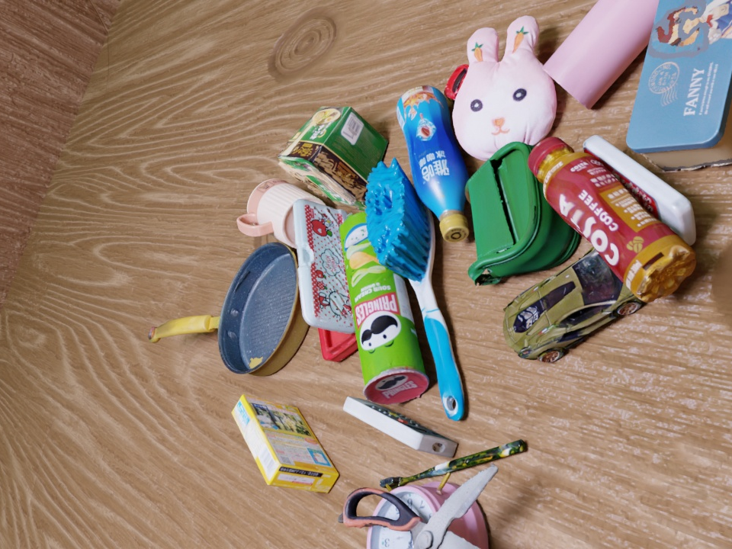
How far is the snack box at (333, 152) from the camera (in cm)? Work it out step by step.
Opposite edges: (282, 150), (364, 208)
Physical span across the view ≈ 13.7 cm
Span in pixels = √((364 - 282)² + (208 - 150)²) = 100 px
Focal length ≈ 700 px
Distance from the camera = focal length · physical span / span in pixels = 700 · 13.7 / 100 = 95.9 cm
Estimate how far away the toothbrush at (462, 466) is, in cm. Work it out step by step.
Opposite edges: (382, 487), (527, 445)
Physical span across the view ≈ 15.1 cm
Span in pixels = √((527 - 382)² + (487 - 445)²) = 151 px
Distance from the camera = focal length · physical span / span in pixels = 700 · 15.1 / 151 = 70.0 cm
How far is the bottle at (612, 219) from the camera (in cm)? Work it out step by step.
Opposite edges: (536, 144), (678, 286)
Physical span across the view ≈ 17.3 cm
Span in pixels = √((678 - 536)² + (286 - 144)²) = 201 px
Distance from the camera = focal length · physical span / span in pixels = 700 · 17.3 / 201 = 60.2 cm
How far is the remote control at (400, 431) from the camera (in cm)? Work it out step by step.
Opposite edges: (345, 400), (454, 455)
Physical span across the view ≈ 12.9 cm
Span in pixels = √((454 - 345)² + (455 - 400)²) = 122 px
Distance from the camera = focal length · physical span / span in pixels = 700 · 12.9 / 122 = 74.0 cm
